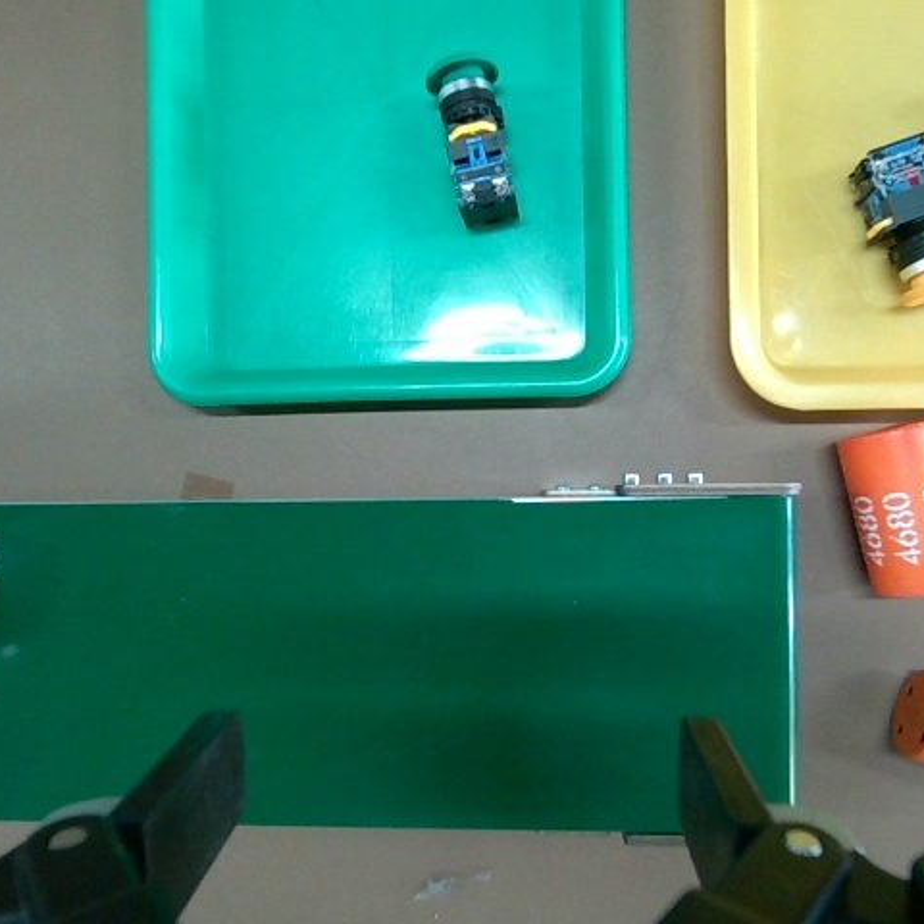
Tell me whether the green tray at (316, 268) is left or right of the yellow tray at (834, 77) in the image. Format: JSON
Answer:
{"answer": "left"}
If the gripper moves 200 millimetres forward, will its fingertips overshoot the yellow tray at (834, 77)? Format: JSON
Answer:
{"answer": false}
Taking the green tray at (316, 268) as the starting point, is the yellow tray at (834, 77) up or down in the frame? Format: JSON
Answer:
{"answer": "up"}
